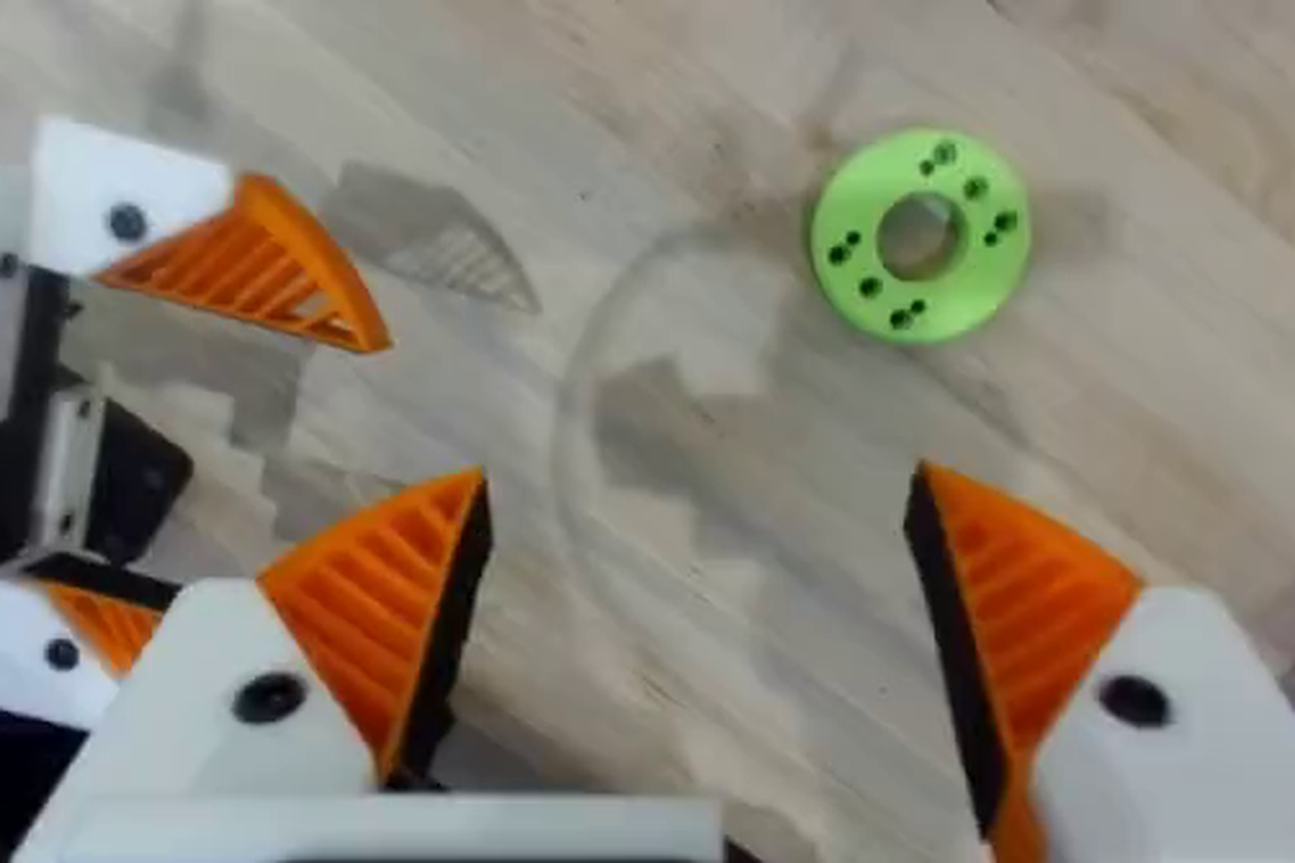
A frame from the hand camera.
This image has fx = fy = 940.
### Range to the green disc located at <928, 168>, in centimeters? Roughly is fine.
approximately 39 centimeters

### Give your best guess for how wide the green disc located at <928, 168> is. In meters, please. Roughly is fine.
approximately 0.09 meters

